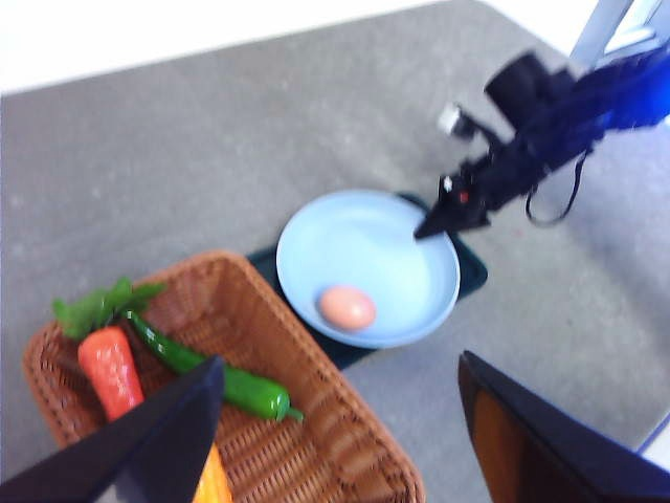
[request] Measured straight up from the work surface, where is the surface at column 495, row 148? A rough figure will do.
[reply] Its height is 14 cm.
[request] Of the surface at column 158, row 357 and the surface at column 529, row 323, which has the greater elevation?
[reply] The surface at column 158, row 357 is higher.
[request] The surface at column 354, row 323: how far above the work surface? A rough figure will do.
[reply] Its height is 3 cm.
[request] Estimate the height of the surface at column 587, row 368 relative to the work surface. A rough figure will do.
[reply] Its height is 0 cm.
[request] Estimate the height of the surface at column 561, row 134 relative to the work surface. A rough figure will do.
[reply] It's 19 cm up.
